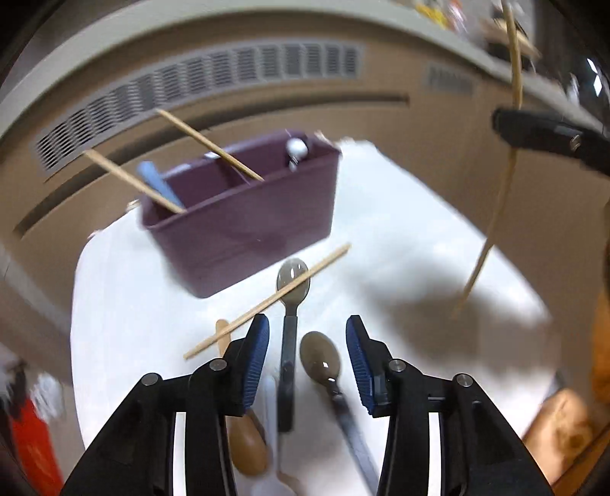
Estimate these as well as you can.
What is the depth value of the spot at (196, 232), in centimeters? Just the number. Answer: 16.4
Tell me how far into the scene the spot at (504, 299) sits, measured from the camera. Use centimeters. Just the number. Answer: 22.3
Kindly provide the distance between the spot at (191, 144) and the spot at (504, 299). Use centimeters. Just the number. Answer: 49.6
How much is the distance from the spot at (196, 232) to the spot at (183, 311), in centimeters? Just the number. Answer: 10.5
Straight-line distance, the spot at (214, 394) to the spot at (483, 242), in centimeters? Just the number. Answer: 38.5
